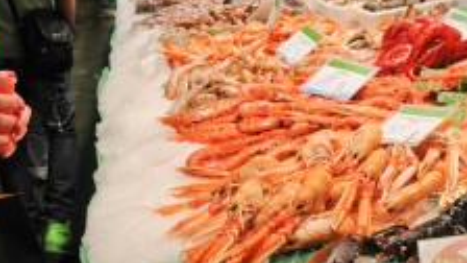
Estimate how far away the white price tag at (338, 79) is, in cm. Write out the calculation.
Edges: (300, 89), (376, 69)
True size ≈ 25.3 cm
Size in pixels = √((376 - 300)² + (89 - 69)²) = 79 px
Focal length ≈ 870 px
Distance from the camera = focal length × true size / size in pixels = 870 × 25.3 / 79 = 278.6 cm
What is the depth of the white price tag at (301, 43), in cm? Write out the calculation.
Edges: (282, 60), (316, 30)
True size ≈ 17.9 cm
Size in pixels = √((316 - 282)² + (60 - 30)²) = 45 px
Distance from the camera = focal length × true size / size in pixels = 870 × 17.9 / 45 = 346.1 cm
